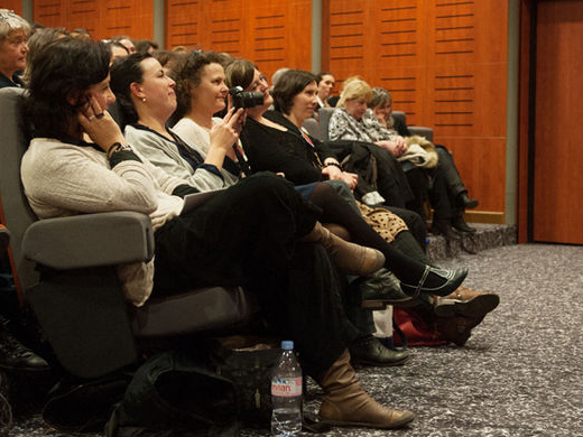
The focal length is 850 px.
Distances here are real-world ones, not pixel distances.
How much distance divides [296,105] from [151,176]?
1.53 meters

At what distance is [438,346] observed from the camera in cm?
297

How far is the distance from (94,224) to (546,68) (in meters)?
4.72

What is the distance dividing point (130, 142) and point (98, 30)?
572 centimetres

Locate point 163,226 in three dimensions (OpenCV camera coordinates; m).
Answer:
(-0.31, 0.02, 2.13)

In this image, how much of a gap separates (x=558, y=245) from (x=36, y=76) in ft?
15.1

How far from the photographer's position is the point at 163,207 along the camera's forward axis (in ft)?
7.16

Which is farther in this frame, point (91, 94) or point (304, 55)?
point (304, 55)

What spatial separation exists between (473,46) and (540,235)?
1462mm

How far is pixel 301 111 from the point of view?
3619 mm

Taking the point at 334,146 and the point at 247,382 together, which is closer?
the point at 247,382

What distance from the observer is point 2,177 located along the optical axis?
204 cm

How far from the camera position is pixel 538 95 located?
5982 mm

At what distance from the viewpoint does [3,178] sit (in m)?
2.04

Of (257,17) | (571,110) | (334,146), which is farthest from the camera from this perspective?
(257,17)

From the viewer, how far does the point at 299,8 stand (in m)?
6.72

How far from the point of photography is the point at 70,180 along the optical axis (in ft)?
6.47

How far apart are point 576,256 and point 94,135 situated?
393 centimetres

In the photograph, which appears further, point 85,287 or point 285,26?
point 285,26

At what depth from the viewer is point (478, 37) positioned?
236 inches

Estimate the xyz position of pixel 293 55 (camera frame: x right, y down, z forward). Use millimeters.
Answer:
(16, -1313, 6799)

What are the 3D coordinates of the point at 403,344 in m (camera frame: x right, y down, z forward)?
(0.40, 0.45, 3.00)

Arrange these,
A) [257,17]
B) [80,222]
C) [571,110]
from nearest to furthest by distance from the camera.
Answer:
[80,222] < [571,110] < [257,17]
